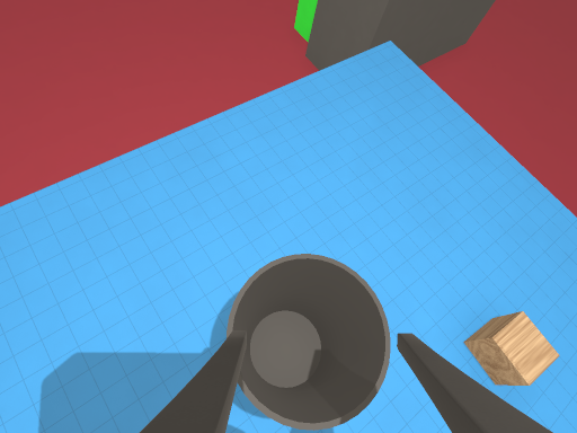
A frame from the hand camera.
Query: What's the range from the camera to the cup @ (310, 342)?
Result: 28.0cm from the camera.
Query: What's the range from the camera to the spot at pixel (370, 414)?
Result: 26.8cm from the camera.
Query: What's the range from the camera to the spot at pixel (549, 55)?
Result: 188.3cm from the camera.
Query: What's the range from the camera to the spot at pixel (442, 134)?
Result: 40.7cm from the camera.
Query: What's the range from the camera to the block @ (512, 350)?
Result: 26.5cm from the camera.
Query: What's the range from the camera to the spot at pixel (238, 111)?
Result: 37.7cm from the camera.
